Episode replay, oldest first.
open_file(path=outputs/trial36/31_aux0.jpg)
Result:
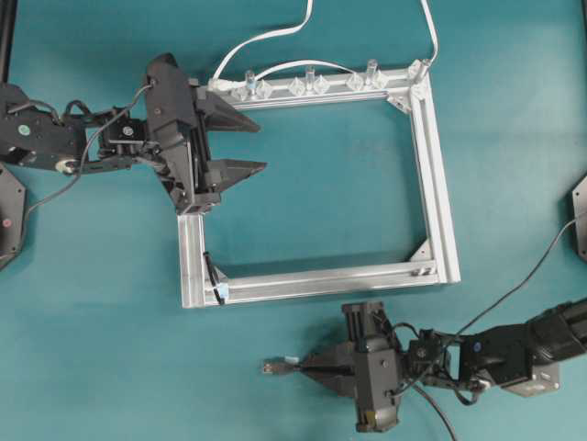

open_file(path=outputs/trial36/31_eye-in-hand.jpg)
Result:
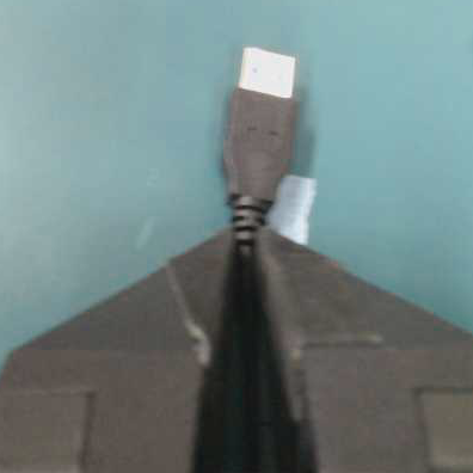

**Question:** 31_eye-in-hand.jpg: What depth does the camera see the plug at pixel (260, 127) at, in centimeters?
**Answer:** 16.5

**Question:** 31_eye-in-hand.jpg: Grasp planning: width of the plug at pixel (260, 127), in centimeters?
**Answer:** 1.4

